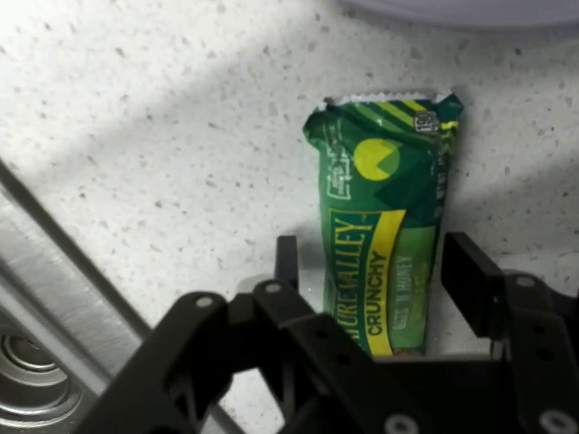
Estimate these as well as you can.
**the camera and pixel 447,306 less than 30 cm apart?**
yes

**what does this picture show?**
a black gripper is positioned over a wrapped granola bar on a speckled white counter.

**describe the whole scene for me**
a green nature valley crunchy bar in its wrapper lies on a speckled white countertop, with black gripper fingers on either side of it. the metal edge of what looks like a sink is at the lower left, and the pale rim of something rounded shows at the top right.

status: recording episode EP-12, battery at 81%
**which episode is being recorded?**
it's recording episode EP-12.

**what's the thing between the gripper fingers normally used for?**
it's a snack bar, so it's for eating.

